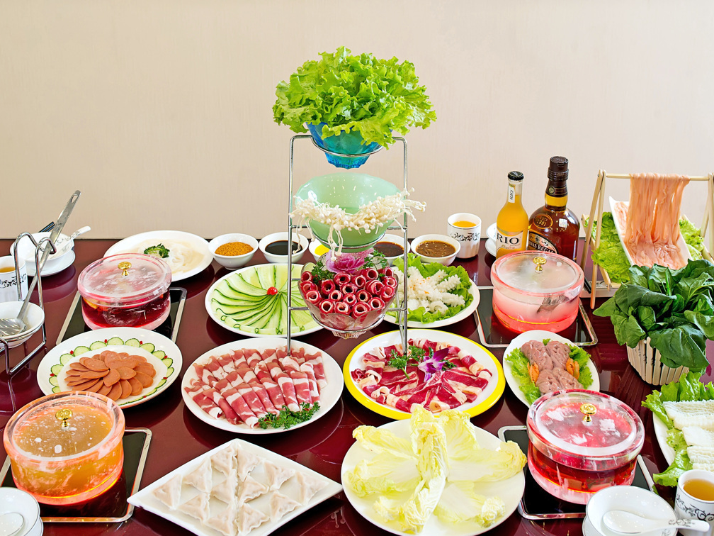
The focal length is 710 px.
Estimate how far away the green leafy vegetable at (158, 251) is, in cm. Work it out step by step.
Edge pixels: (144, 249), (169, 256)
Real span ≈ 10.7 cm
Span in the image = √((169 − 144)² + (256 − 249)²) = 26 px
Depth = focal length × real span / span in the image = 710 × 10.7 / 26 = 292.2 cm
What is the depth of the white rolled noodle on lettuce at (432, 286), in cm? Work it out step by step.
Edge pixels: (407, 295), (463, 296)
Real span ≈ 20.6 cm
Span in the image = √((463 − 407)² + (296 − 295)²) = 56 px
Depth = focal length × real span / span in the image = 710 × 20.6 / 56 = 261.2 cm
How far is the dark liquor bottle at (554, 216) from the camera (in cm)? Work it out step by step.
Edge pixels: (562, 156), (550, 252)
Real span ≈ 36.5 cm
Span in the image = √((562 − 550)² + (252 − 156)²) = 97 px
Depth = focal length × real span / span in the image = 710 × 36.5 / 97 = 267.2 cm
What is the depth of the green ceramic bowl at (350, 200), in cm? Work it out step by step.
Edge pixels: (297, 191), (400, 191)
Real span ≈ 30.6 cm
Span in the image = 400 − 297 = 103 px
Depth = focal length × real span / span in the image = 710 × 30.6 / 103 = 210.9 cm
